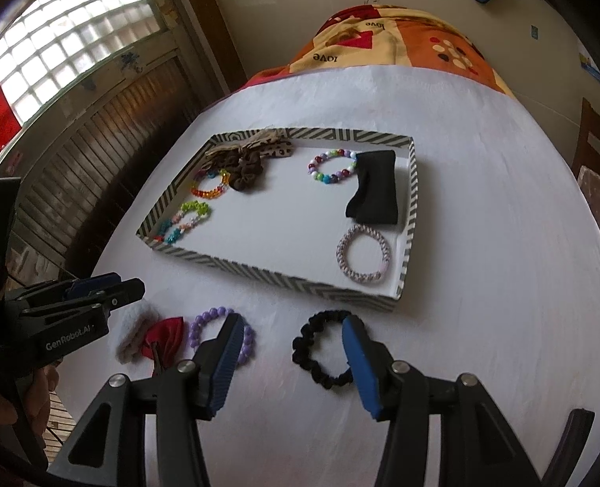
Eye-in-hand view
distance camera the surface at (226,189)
The depth is 335 millimeters.
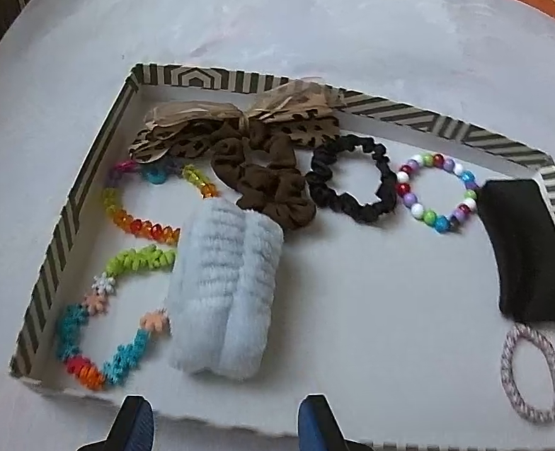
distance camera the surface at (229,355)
The depth is 185 millimeters.
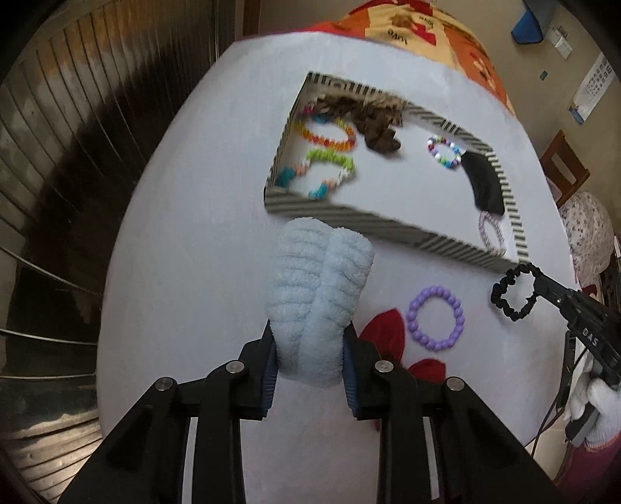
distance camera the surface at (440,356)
The depth is 192 millimeters.
